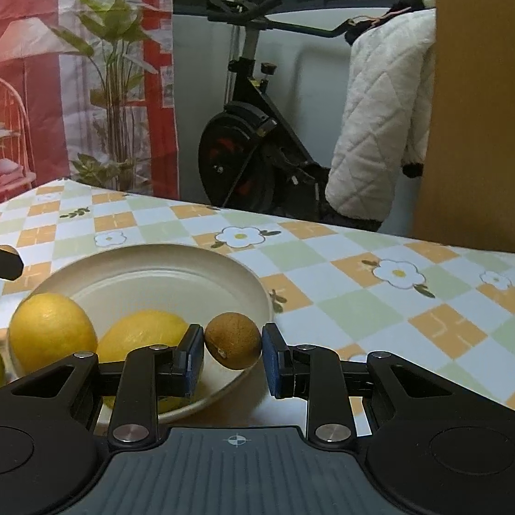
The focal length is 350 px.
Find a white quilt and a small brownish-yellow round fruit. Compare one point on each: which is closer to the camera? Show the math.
White quilt: pixel (393, 59), depth ≈ 56.3 cm
Small brownish-yellow round fruit: pixel (231, 334), depth ≈ 13.3 cm
Comparison: 13.3 < 56.3
Answer: small brownish-yellow round fruit
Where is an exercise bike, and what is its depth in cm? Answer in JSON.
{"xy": [254, 163], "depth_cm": 123.5}
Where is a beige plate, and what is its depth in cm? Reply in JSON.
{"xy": [191, 282], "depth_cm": 29.7}
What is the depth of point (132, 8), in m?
0.854
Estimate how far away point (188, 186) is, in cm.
161.1
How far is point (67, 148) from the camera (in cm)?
93.4
